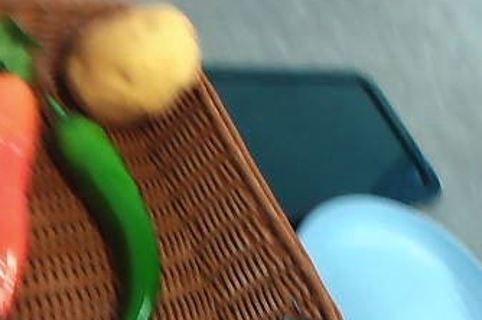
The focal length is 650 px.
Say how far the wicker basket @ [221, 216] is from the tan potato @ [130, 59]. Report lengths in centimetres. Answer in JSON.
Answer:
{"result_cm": 10.8}
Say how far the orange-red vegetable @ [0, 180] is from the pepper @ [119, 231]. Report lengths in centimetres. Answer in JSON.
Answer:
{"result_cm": 6.5}
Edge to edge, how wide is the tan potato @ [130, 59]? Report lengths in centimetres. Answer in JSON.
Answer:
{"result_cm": 8.5}
